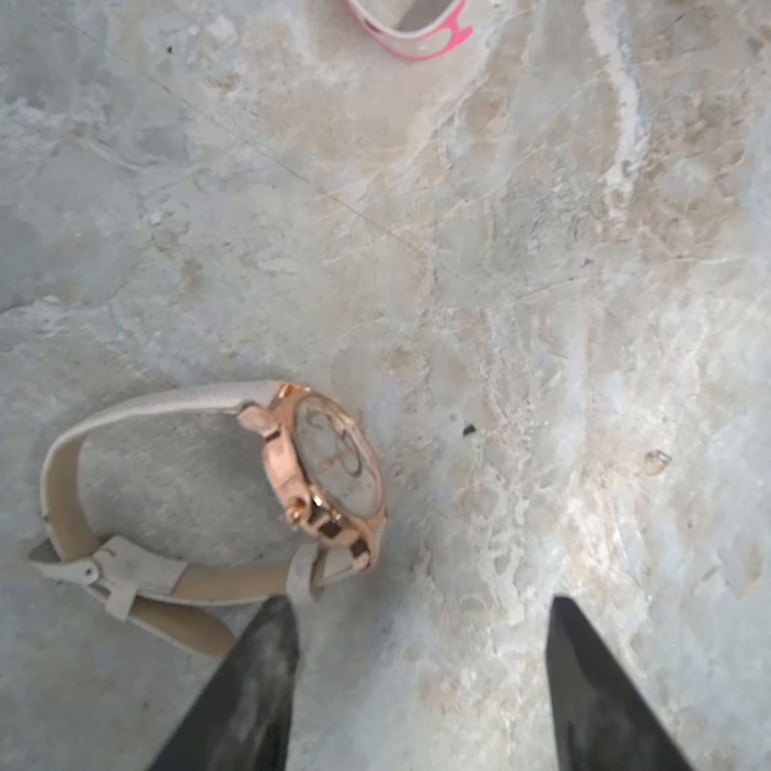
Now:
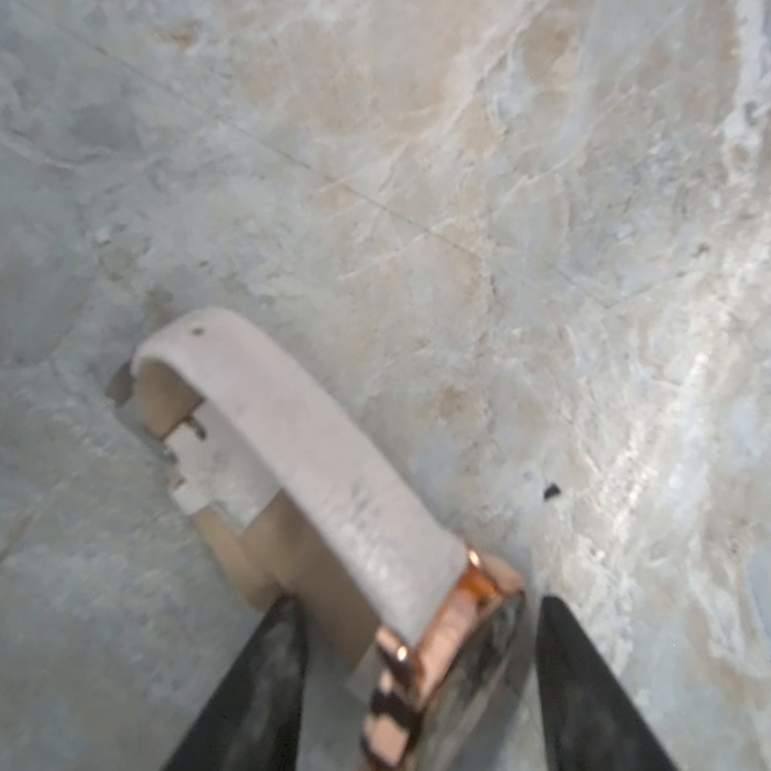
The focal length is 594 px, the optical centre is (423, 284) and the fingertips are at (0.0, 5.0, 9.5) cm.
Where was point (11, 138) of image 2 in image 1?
[97, 145]
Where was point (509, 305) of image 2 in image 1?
[445, 290]
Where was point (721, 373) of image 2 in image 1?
[597, 352]
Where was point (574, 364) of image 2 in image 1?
[491, 337]
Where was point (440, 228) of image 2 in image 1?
[399, 232]
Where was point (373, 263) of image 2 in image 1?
[349, 253]
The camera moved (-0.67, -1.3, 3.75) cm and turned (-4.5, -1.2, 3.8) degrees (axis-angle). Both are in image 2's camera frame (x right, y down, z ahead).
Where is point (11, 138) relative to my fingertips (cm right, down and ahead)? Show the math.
Same point in image 1: (97, 145)
Lens distortion: small
Corrected for the turn = (97, 145) rotated by (4.5, 1.2, -3.8) degrees = (97, 119)
Shift in x = 97 - 11 = 86 px
Pixels from centre = 97 - 423 = -326 px
Depth = (focal length * move right - pixels from centre * move ahead) / shift = (594 * (-0.67) - (-326) * 3.75) / 86 = (-397.98 - (-1222.5)) / 86 = 824.52 / 86 = 9.6 cm
Right of the camera ≈ -6.6 cm
Down from the camera ≈ -2.2 cm
From the fingertips = (right, down, depth) - fingertips = (-6.6, -2.2, 9.6) - (0.0, 5.0, 9.5) = (-6.6, -7.2, 0.1) cm
Would closing now pinch that exact spot? no
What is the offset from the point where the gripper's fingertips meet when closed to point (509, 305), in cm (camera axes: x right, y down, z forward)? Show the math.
Same point in image 1: (445, 290)
Lens distortion: small
Corrected for the turn = (445, 290) rotated by (4.5, 1.2, -3.8) degrees = (456, 241)
Shift in y = 241 - 305 = -64 px
Pixels from centre = 241 - 284 = -43 px
Depth = (focal length * move down - pixels from centre * move ahead) / shift = (594 * (-1.3) - (-43) * 3.75) / (-64) = (-772.2 - (-161.25)) / (-64) = -610.95 / (-64) = 9.5 cm
Right of the camera = (x - centre x) * depth / focal length = (509 - 423) * 9.5 / 594 = 1.4 cm
Down from the camera = (y - centre y) * depth / focal length = (305 - 284) * 9.5 / 594 = 0.3 cm
From the fingertips = (right, down, depth) - fingertips = (1.4, 0.3, 9.5) - (0.0, 5.0, 9.5) = (1.4, -4.7, 0.0) cm
Would closing now pinch that exact spot? no
